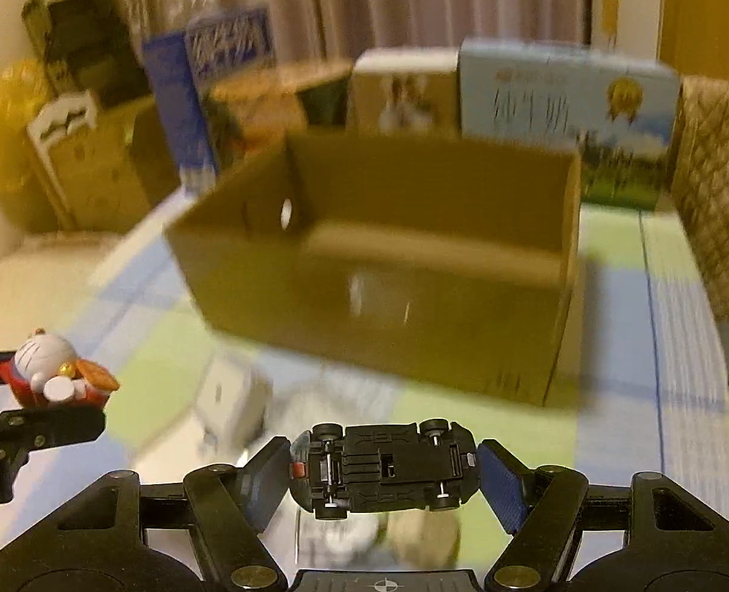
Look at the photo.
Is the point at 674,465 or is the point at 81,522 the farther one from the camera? point at 674,465
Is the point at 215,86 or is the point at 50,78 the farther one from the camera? point at 50,78
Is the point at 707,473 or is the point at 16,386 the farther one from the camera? point at 707,473
